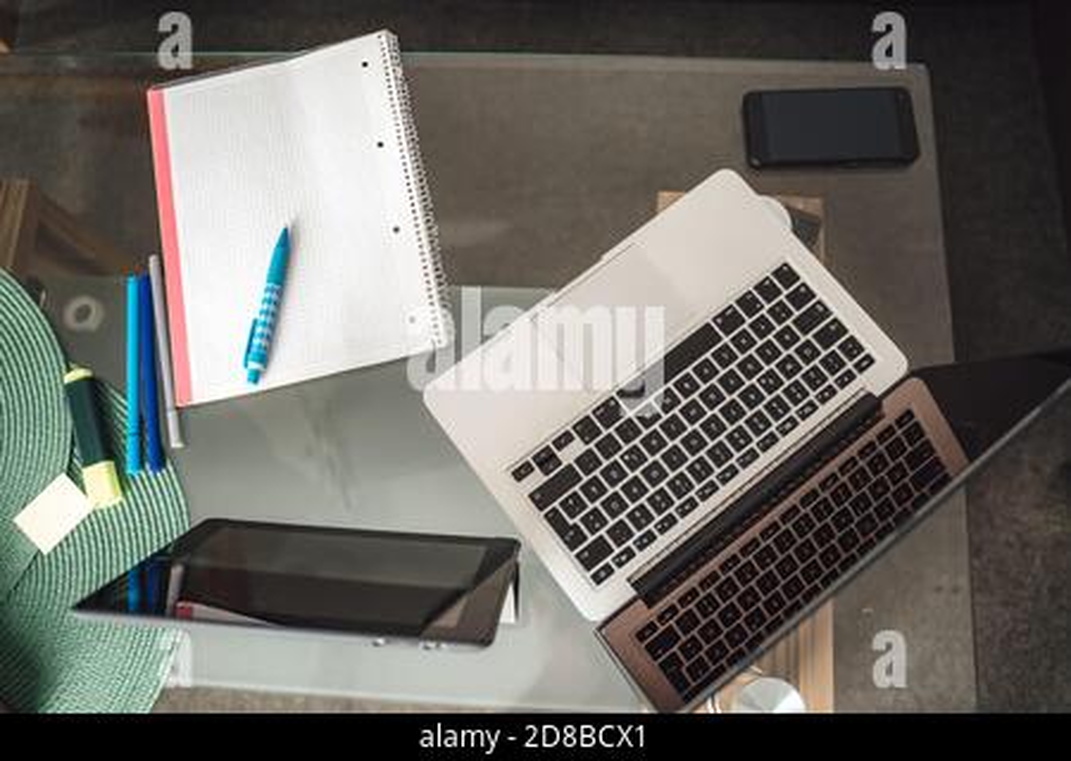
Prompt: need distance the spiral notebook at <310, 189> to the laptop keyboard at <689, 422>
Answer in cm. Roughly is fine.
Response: About 37 centimeters, straight-line.

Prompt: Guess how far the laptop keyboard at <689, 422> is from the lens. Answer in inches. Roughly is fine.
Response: 49 inches.

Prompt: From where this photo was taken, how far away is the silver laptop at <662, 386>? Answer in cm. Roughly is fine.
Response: It's about 125 centimeters away.

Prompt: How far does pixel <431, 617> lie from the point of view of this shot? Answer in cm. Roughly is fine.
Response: Maybe 114 centimeters.

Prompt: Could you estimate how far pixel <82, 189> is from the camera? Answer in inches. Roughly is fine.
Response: 53 inches from the camera.

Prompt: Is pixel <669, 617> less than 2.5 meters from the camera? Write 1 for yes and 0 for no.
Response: 1

